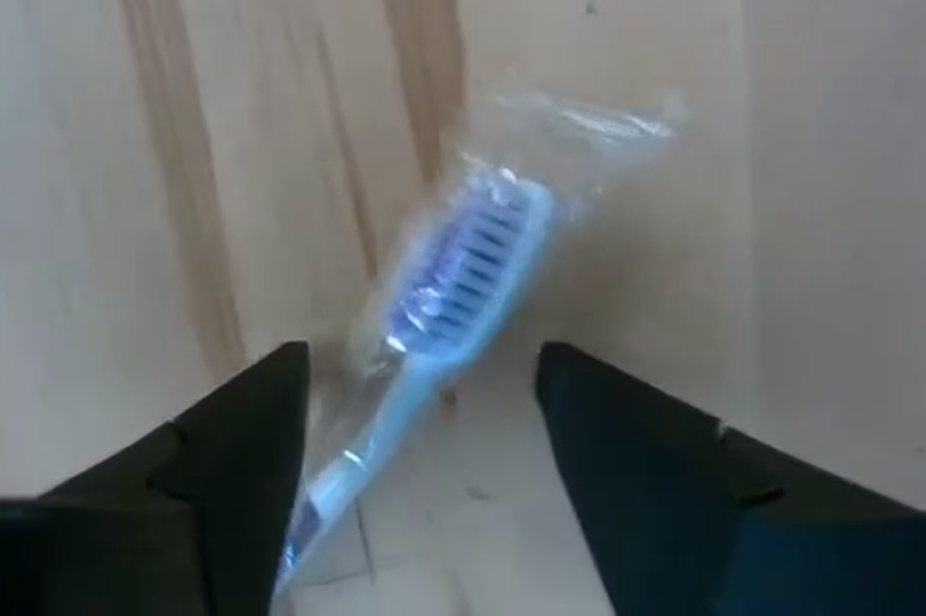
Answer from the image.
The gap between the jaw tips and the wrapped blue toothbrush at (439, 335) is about 27 millimetres.
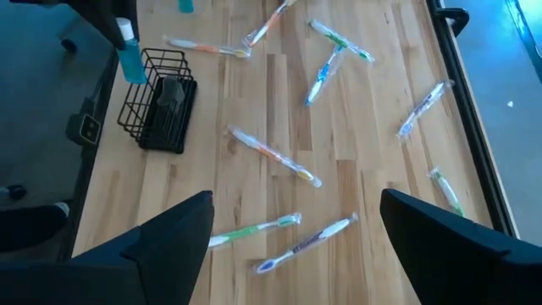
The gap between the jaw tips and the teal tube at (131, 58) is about 376 millimetres.
